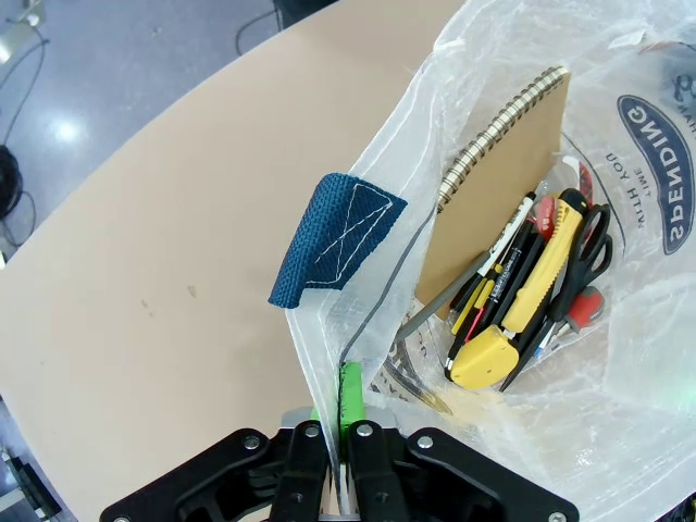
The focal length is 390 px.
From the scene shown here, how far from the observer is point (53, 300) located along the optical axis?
0.38 metres

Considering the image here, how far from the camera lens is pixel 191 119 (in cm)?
38.4

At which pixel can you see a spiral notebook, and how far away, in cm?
[501, 164], 22.3 cm

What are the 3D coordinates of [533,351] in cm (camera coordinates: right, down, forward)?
(16.0, 7.3, 30.8)

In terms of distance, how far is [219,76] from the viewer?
0.39 m

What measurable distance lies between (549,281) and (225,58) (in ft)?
4.75

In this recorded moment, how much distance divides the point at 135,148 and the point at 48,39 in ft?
6.60

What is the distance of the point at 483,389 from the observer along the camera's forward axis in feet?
1.05

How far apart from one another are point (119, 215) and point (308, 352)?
373mm

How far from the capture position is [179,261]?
37.8 cm

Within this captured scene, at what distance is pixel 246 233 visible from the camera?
376 mm

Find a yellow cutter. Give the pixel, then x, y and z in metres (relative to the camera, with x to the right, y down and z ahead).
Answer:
(522, 295), at (0.141, 0.023, 0.296)

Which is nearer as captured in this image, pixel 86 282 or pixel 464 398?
pixel 464 398

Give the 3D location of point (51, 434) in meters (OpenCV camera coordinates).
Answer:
(-0.383, 0.218, 0.374)

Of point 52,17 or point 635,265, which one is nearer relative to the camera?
point 635,265

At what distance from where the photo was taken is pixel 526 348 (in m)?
0.31

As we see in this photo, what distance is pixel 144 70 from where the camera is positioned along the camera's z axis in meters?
1.33

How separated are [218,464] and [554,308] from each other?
0.989 ft

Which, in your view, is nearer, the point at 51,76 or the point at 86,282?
the point at 86,282
